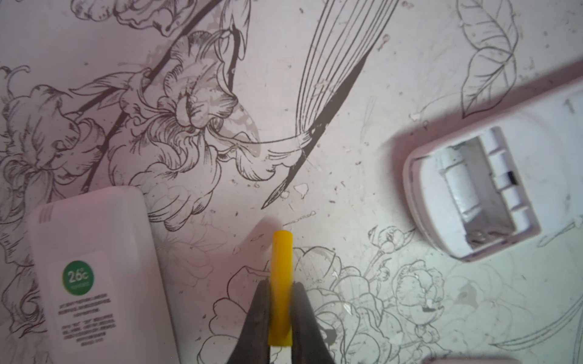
Estimate the camera's range to the point at (120,146).
[a] 11.6 cm
[b] 5.5 cm
Answer: [a] 11.6 cm
How far is the point at (197,49) from where the picture was taken?
[a] 6.0 cm
[b] 11.5 cm
Answer: [b] 11.5 cm
how far away is the point at (387,182) from the camera in this shot
[a] 11.2 cm
[b] 5.8 cm
[c] 41.4 cm
[d] 21.5 cm
Answer: [a] 11.2 cm
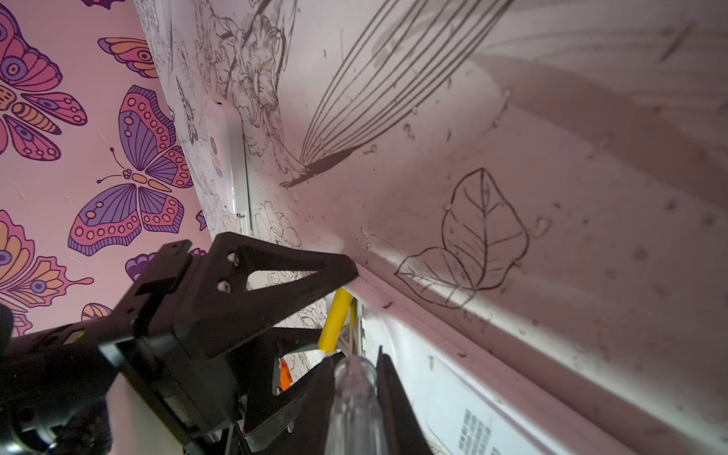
Estimate the camera's range to the point at (440,75).
[a] 8.4 cm
[b] 39.0 cm
[c] 18.1 cm
Answer: [a] 8.4 cm
How far is the point at (236,409) from where the picture was taken?
[a] 6.3 cm
[b] 13.7 cm
[c] 29.8 cm
Answer: [b] 13.7 cm
how far away is the point at (258,124) from the camera in this shot
[a] 19.6 cm
[b] 10.8 cm
[c] 5.9 cm
[d] 3.2 cm
Answer: [a] 19.6 cm
